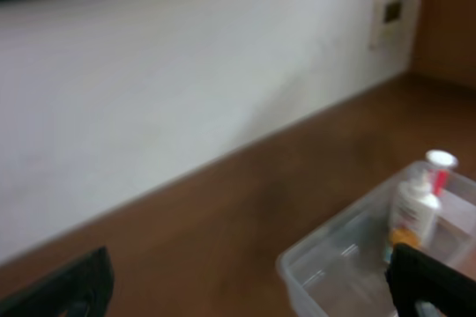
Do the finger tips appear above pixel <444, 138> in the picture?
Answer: No.
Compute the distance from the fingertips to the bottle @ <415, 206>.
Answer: Around 39.9 centimeters.
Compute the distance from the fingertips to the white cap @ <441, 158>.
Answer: Around 42.1 centimeters.
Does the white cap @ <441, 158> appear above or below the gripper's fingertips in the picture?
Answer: Above.
